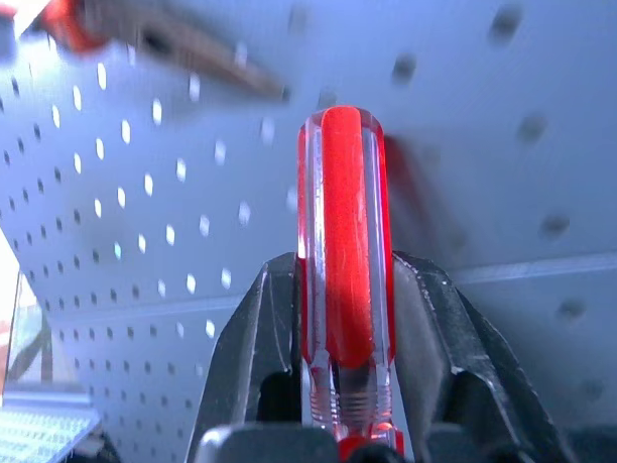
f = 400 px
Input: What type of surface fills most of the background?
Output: A grey perforated pegboard
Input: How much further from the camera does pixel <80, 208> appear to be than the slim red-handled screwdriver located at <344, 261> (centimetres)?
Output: 12
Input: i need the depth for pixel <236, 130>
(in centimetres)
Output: 14
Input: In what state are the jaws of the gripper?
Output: The jaws are closed around an object.
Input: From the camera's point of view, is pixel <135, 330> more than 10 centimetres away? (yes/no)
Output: yes
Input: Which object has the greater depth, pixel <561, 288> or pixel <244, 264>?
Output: pixel <244, 264>
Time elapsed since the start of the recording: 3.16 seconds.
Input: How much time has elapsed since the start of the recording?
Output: The elapsed time is 3.16 seconds.
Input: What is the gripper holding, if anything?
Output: A red and clear screwdriver handle
